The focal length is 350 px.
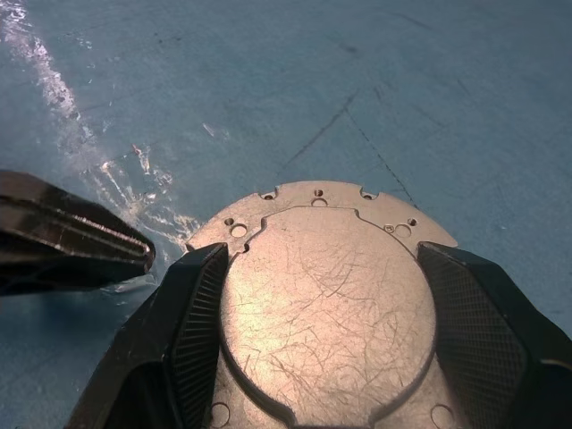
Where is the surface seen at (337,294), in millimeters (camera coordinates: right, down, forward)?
(15, 20, 91)

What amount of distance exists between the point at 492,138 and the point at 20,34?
286mm

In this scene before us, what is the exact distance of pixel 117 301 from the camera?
0.441ft

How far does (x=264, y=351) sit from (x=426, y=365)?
1.50 inches

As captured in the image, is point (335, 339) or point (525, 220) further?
point (525, 220)

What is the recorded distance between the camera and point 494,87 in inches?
8.90

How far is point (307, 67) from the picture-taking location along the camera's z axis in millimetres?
220

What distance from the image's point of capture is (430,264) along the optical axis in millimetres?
96

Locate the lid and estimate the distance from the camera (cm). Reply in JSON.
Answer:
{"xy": [325, 303], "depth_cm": 9.0}

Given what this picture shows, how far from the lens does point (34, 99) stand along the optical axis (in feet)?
0.61

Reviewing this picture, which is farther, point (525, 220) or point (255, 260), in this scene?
point (525, 220)

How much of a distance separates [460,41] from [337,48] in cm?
9.3

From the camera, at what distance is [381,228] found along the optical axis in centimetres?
10.5

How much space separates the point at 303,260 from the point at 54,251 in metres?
0.07

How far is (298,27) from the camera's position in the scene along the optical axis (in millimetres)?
242

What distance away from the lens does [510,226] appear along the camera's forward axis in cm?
17.1

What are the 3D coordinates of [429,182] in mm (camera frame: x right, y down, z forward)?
(76, -17, 181)
